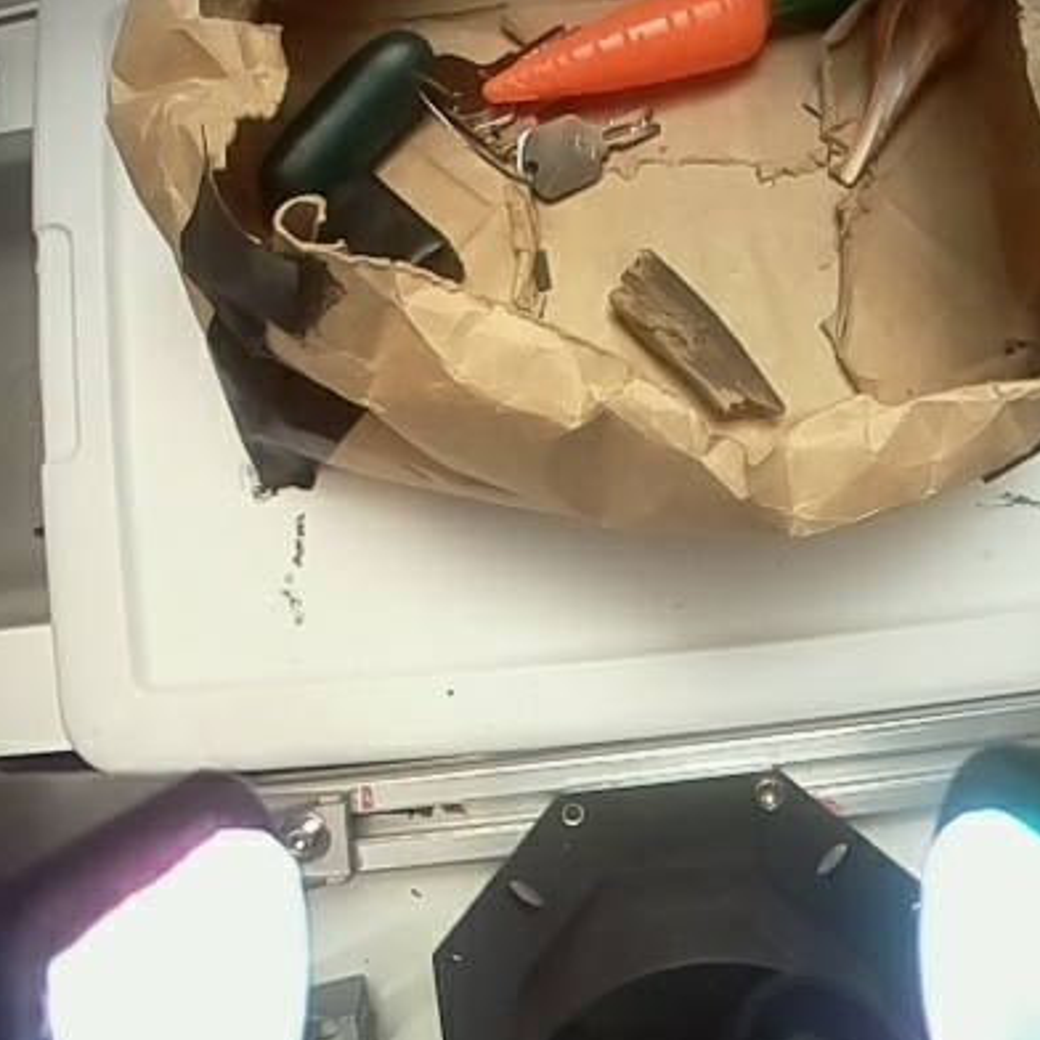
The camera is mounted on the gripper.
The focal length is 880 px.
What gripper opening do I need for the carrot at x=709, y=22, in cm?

It's about 2.3 centimetres across.

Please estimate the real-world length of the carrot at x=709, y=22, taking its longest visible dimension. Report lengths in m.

Probably 0.093 metres.

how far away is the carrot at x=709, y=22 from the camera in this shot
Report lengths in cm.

Somewhere near 27.0 centimetres.

